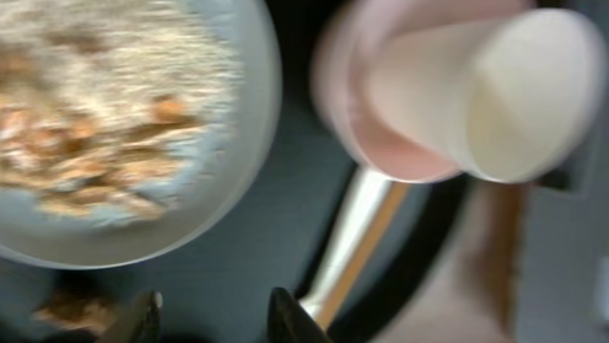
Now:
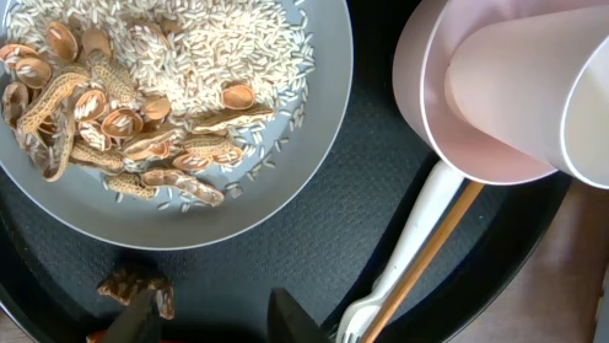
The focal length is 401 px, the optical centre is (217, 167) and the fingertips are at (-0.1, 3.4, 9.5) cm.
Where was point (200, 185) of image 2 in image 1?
[137, 199]
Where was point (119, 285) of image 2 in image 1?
[61, 307]
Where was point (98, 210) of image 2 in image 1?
[31, 232]
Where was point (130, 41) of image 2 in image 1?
[55, 60]
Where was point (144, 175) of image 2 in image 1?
[77, 193]
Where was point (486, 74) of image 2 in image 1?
[398, 78]
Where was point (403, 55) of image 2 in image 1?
[324, 65]
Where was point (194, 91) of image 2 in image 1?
[125, 107]
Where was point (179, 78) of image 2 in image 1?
[109, 95]
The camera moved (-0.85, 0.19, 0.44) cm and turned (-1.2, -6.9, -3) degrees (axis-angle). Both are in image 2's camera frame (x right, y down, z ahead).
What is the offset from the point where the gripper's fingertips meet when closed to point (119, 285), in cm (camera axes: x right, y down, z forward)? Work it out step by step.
Same point in image 1: (61, 307)
Lens distortion: small, but the parallax is too slight for a reliable depth
Depth by eye ≈ 22.4 cm
Right of the camera = (x - centre x) * depth / focal length = (119 - 217) * 22.4 / 401 = -5.5 cm
Down from the camera = (y - centre y) * depth / focal length = (285 - 167) * 22.4 / 401 = 6.6 cm
From the fingertips = (right, down, depth) - fingertips = (-5.5, 6.6, 22.4) - (-0.1, 3.4, 9.5) = (-5.4, 3.2, 12.9) cm
Would the fingertips close on that exact spot? no
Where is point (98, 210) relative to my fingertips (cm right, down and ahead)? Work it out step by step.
Same point in image 1: (31, 232)
Lens distortion: small
Corrected for the turn = (31, 232) rotated by (1.2, 6.9, 3) degrees = (85, 212)
Shift in x = 85 - 98 = -13 px
Pixels from centre = 85 - 217 = -132 px
Depth = (focal length * move right - pixels from centre * move ahead) / shift = (401 * (-0.85) - (-132) * 0.44) / (-13) = (-340.85 - (-58.08)) / (-13) = -282.77 / (-13) = 21.8 cm
Right of the camera = (x - centre x) * depth / focal length = (98 - 217) * 21.8 / 401 = -6.5 cm
Down from the camera = (y - centre y) * depth / focal length = (210 - 167) * 21.8 / 401 = 2.3 cm
From the fingertips = (right, down, depth) - fingertips = (-6.5, 2.3, 21.8) - (-0.1, 3.4, 9.5) = (-6.4, -1.1, 12.3) cm
Would the fingertips close on that exact spot? no
